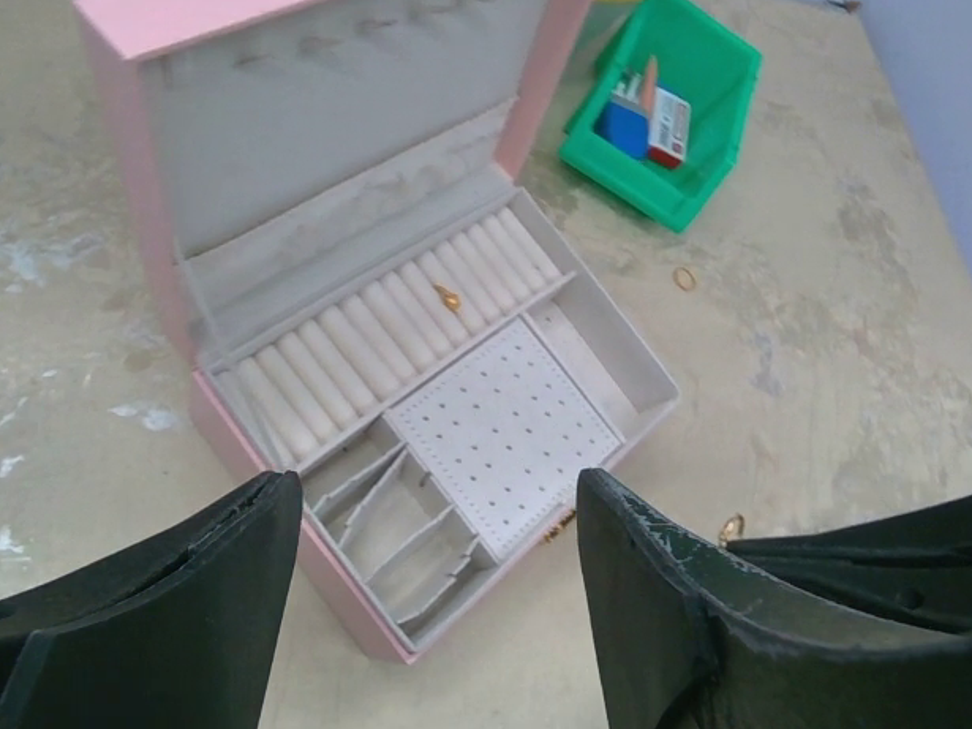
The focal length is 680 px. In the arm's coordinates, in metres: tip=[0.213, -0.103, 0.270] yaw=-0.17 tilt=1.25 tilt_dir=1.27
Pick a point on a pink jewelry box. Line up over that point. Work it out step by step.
Pink jewelry box: pixel (425, 369)
Spot straight below the gripper: (281, 582)
Offset right in the image ~ 0.057 m
Offset up in the image ~ 0.107 m
Image right, in the arm's axes = (cos(yaw), sin(yaw)) = (cos(-0.17), sin(-0.17)) = (0.986, -0.169)
Image up, in the arm's axes = (-sin(yaw), cos(yaw)) = (0.169, 0.986)
Move = offset right * image right + offset up * image up = 0.057 * (0.986, -0.169) + 0.107 * (0.169, 0.986) = (0.074, 0.096) m
Target = tip + move = (0.213, -0.103) + (0.074, 0.096) = (0.287, -0.007) m
Length of the move = sqrt(0.074**2 + 0.096**2) = 0.121 m
Lined up already (within 0.02 m)? 0.121 >= 0.02, so no
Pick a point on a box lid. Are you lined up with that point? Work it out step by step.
Box lid: pixel (277, 86)
Spot straight below the gripper: (281, 582)
Offset right in the image ~ -0.044 m
Offset up in the image ~ 0.152 m
Image right, in the arm's axes = (cos(yaw), sin(yaw)) = (cos(-0.17), sin(-0.17)) = (0.986, -0.169)
Image up, in the arm's axes = (-sin(yaw), cos(yaw)) = (0.169, 0.986)
Move = offset right * image right + offset up * image up = -0.044 * (0.986, -0.169) + 0.152 * (0.169, 0.986) = (-0.018, 0.157) m
Target = tip + move = (0.213, -0.103) + (-0.018, 0.157) = (0.195, 0.054) m
Length of the move = sqrt((-0.018)**2 + 0.157**2) = 0.158 m
Lined up (within 0.02 m)? 0.158 >= 0.02, so no
